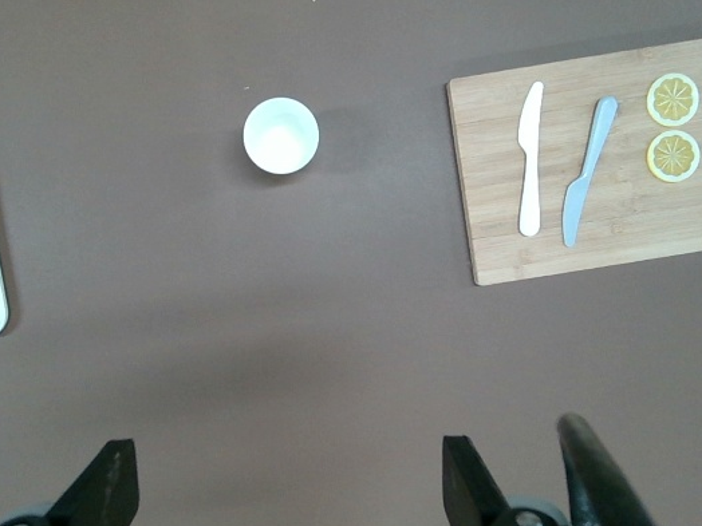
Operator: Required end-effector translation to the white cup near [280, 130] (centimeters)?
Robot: 3.0 centimeters to the left, 14.6 centimeters up and 39.5 centimeters forward
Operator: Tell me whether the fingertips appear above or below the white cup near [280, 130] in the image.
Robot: below
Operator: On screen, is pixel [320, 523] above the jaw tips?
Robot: no
